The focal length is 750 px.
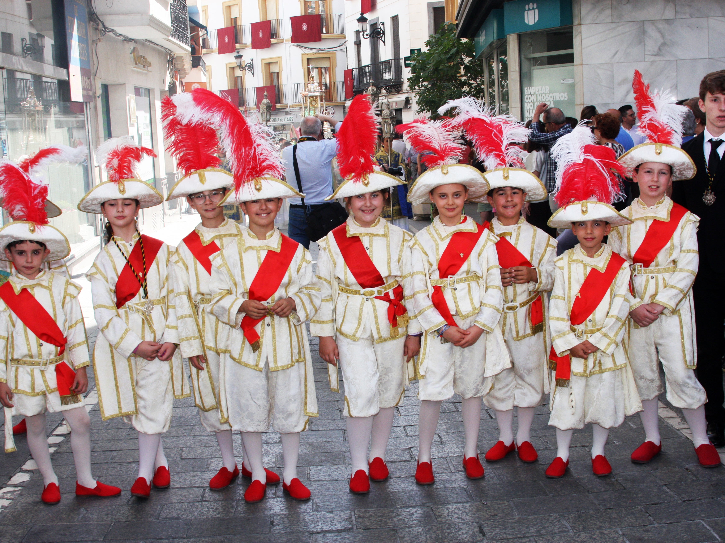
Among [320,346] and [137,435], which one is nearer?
[320,346]

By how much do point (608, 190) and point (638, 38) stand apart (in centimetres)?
750

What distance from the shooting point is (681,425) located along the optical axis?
4.91 meters

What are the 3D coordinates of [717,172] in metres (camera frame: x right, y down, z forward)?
(2.13, -0.59, 4.47)

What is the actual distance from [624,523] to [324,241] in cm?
213

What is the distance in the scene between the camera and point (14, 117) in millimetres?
10549

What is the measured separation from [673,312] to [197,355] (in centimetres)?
266

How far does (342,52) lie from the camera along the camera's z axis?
149 ft

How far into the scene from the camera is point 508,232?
174 inches

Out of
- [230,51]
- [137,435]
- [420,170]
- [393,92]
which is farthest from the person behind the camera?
[230,51]

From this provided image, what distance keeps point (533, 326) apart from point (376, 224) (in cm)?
110

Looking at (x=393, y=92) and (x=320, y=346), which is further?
(x=393, y=92)

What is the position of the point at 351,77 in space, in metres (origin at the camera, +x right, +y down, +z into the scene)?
(-0.59, -10.69, 41.23)

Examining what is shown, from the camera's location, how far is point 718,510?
12.0 feet

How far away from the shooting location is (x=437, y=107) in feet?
54.6

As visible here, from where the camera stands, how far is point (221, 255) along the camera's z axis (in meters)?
4.03

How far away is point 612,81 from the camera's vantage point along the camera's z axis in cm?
1077

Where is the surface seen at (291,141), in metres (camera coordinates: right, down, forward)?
(-1.32, -2.41, 13.91)

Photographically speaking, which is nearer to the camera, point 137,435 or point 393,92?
point 137,435

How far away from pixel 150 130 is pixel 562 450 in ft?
58.7

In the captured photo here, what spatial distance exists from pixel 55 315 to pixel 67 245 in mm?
422

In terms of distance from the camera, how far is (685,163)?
425 cm

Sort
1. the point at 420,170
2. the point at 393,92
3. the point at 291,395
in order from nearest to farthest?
1. the point at 291,395
2. the point at 420,170
3. the point at 393,92
